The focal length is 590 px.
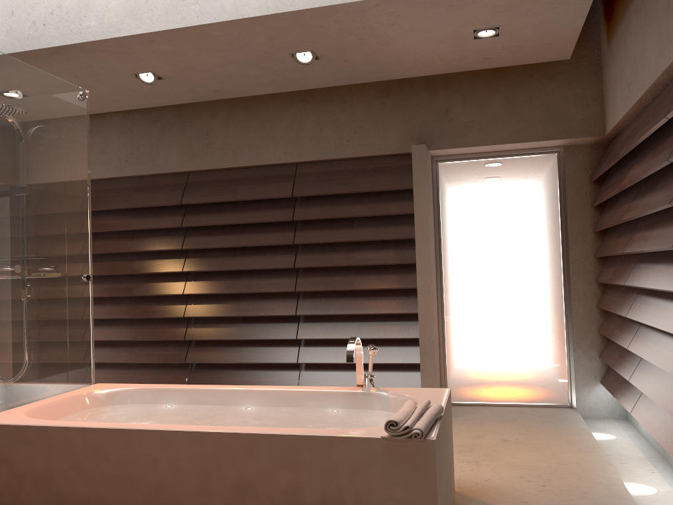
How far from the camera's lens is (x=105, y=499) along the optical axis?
236cm

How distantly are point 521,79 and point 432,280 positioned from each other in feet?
5.33

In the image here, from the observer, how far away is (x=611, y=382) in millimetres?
4173

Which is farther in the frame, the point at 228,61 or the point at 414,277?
the point at 414,277

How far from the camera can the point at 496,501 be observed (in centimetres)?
275

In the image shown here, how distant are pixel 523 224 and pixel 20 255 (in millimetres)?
3483

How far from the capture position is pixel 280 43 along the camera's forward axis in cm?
363

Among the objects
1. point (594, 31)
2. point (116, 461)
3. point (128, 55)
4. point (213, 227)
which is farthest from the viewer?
point (213, 227)

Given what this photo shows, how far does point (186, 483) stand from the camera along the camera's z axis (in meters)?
2.27

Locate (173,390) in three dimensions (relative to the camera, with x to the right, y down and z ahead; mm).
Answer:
(-878, 743, 3194)

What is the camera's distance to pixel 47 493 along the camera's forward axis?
2.43 metres

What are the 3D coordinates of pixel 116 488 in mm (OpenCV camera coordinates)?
(-870, 935, 2347)

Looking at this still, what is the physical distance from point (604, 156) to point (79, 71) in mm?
3775

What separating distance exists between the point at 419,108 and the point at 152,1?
2.09m

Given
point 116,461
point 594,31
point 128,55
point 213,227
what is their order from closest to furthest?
point 116,461, point 128,55, point 594,31, point 213,227

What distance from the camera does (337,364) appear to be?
4.70 m

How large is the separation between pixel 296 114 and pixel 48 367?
2.72 meters

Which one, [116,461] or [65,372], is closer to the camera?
[116,461]

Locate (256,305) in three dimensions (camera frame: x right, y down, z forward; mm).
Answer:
(-651, 431, 4832)

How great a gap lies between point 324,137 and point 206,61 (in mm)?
1205

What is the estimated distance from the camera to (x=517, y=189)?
4.66 m

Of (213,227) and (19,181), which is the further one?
(213,227)

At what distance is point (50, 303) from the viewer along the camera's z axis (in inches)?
122
